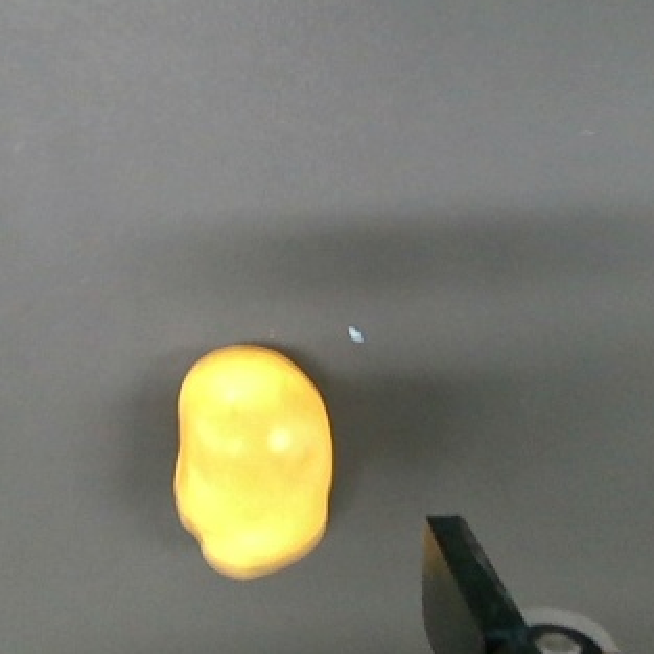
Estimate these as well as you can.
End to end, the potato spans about 93 mm.
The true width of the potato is 62 mm.
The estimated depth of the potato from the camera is 304 mm.
